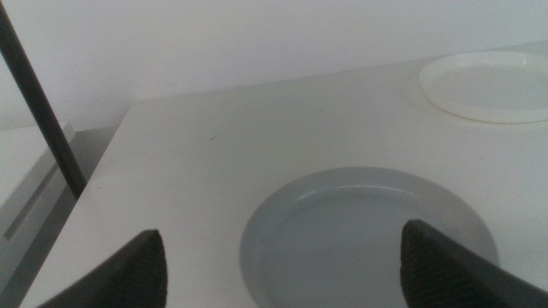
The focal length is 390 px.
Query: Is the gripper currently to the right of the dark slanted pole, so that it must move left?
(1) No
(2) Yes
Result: (2) Yes
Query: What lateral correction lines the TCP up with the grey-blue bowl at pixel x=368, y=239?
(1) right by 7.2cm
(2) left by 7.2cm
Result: (1) right by 7.2cm
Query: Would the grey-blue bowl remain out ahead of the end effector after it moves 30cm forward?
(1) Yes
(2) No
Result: (2) No
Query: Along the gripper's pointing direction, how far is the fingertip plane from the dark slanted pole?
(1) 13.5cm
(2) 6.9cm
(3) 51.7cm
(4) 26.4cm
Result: (4) 26.4cm
